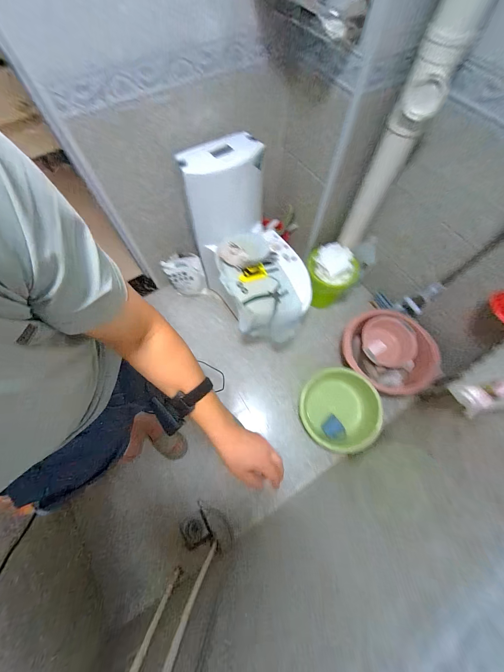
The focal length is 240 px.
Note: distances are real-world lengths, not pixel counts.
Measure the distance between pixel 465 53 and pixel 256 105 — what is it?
74.2 centimetres

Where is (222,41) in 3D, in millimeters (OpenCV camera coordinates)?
(-110, -1098, 901)

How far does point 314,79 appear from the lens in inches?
37.29

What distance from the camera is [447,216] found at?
0.994 m

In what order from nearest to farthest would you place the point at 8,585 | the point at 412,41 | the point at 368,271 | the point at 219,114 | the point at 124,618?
the point at 8,585
the point at 412,41
the point at 124,618
the point at 219,114
the point at 368,271

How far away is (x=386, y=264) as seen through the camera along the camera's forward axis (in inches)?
49.44

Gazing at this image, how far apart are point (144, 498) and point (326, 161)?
1676 mm

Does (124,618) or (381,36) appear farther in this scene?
(124,618)

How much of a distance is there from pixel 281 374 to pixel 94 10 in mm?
1381

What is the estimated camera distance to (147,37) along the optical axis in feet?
2.538

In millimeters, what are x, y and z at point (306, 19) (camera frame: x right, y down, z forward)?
(179, -1040, 795)

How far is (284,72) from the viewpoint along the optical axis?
3.220 ft

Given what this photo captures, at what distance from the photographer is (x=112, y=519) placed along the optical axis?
38.42 inches

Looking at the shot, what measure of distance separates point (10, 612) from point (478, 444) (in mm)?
1489

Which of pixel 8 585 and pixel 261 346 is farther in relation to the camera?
pixel 261 346

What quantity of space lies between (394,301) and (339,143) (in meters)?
0.775

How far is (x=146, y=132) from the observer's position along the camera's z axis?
891 mm

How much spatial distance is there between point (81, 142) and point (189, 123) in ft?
1.328

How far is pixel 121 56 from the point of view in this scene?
750 mm

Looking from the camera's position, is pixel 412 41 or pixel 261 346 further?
pixel 261 346

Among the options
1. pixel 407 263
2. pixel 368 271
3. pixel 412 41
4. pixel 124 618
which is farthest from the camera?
pixel 368 271

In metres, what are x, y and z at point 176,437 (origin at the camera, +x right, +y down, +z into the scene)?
(-0.363, 0.486, 1.160)

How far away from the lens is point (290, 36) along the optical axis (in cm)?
87.2
